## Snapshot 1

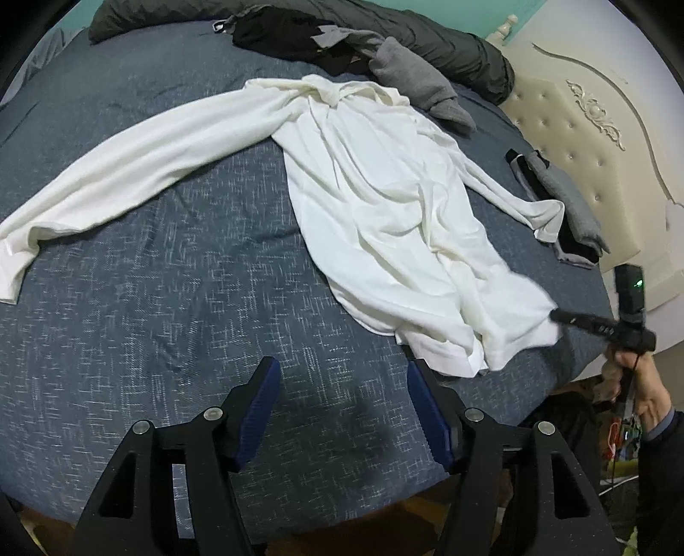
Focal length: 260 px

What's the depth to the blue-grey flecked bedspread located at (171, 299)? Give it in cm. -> 19.0
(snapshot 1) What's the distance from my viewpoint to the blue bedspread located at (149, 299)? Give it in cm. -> 18.1
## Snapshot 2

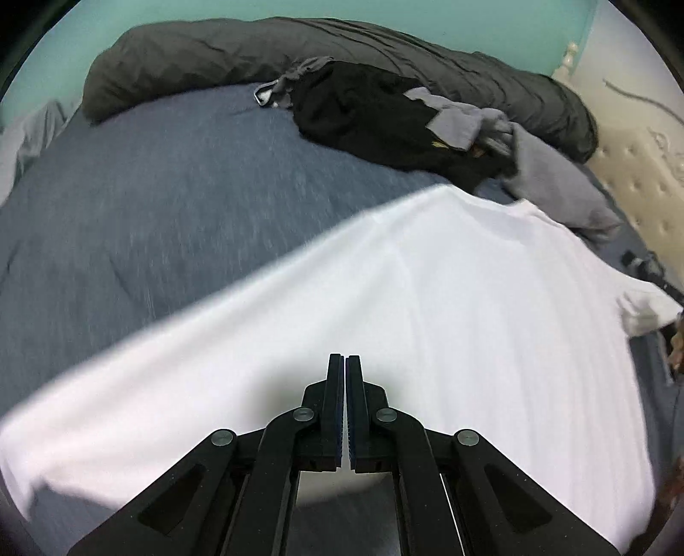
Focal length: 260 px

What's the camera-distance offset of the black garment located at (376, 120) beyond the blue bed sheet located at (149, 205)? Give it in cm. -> 9.6
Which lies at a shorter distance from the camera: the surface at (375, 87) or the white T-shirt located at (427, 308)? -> white T-shirt located at (427, 308)
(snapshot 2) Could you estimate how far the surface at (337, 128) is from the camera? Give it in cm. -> 33.8
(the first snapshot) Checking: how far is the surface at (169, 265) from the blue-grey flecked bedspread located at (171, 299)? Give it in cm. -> 3.5
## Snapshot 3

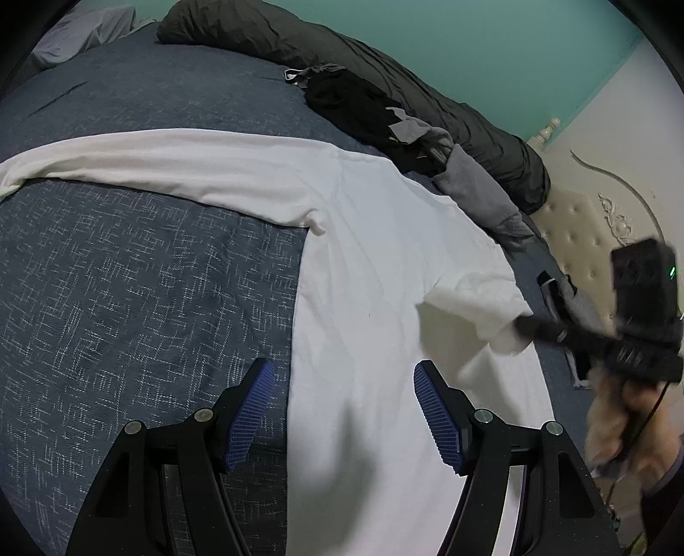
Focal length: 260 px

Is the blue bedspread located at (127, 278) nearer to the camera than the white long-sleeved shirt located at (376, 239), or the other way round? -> blue bedspread
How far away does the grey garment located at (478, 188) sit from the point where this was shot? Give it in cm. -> 56.6
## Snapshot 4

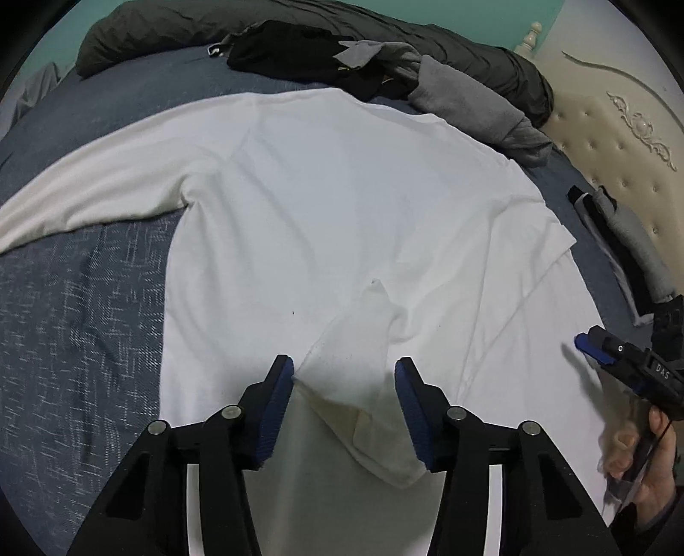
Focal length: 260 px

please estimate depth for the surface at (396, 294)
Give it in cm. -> 17.2
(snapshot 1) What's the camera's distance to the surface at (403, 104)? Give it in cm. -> 46.4
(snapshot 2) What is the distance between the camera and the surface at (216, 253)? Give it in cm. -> 22.9
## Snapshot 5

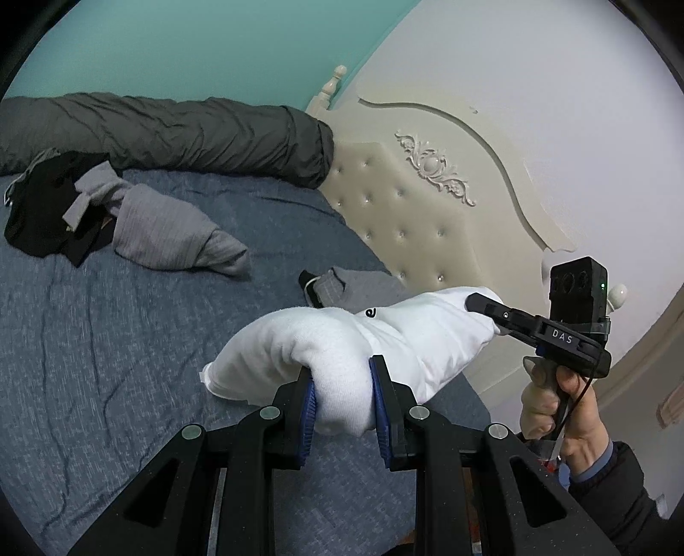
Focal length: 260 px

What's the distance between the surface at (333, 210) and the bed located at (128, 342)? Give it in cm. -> 85.0
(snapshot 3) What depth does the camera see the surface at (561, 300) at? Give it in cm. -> 59.7
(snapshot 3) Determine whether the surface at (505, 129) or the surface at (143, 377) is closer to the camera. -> surface at (143, 377)
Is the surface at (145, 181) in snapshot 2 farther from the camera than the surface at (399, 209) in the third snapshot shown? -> Nope.
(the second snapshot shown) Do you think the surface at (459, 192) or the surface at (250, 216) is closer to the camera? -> surface at (250, 216)
